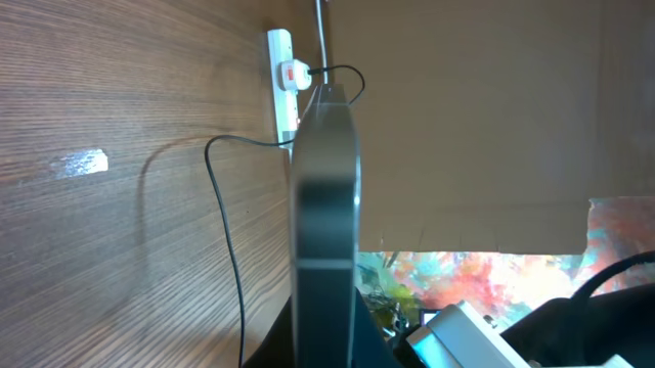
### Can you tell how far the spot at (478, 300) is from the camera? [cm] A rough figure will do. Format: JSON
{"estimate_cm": 244}

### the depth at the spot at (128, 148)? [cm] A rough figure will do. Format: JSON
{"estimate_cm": 30}

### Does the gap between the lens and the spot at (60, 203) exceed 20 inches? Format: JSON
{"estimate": false}

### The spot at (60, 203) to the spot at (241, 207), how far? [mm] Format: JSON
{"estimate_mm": 241}

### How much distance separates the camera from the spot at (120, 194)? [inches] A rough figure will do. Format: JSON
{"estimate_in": 11}

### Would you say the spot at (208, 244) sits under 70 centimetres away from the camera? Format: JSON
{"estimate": true}

